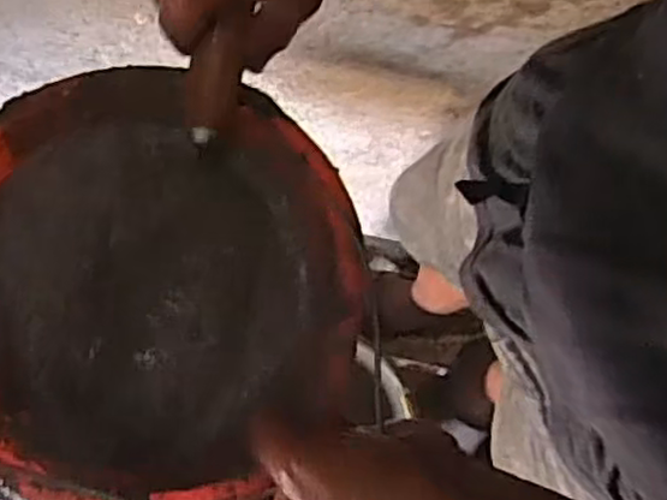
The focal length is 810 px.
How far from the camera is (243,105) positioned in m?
0.45

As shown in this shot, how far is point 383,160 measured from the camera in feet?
6.81

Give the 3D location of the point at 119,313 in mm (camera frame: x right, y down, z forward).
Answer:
(-132, 38, 489)

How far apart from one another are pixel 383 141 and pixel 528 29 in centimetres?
68.4

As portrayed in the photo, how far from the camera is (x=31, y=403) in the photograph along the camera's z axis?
0.46 m

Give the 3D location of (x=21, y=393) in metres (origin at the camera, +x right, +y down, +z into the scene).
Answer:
(-0.182, 0.083, 0.458)

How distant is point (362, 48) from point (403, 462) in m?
1.19

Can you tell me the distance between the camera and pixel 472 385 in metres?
1.45

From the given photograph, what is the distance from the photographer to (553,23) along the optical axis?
1271 millimetres

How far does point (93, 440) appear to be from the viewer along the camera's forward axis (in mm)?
465

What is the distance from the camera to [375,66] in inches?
60.78

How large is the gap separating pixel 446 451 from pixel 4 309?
26.1 centimetres

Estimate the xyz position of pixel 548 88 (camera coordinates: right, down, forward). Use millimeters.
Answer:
(150, -118, 602)

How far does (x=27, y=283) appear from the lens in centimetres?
47.0

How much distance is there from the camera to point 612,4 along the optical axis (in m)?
1.19
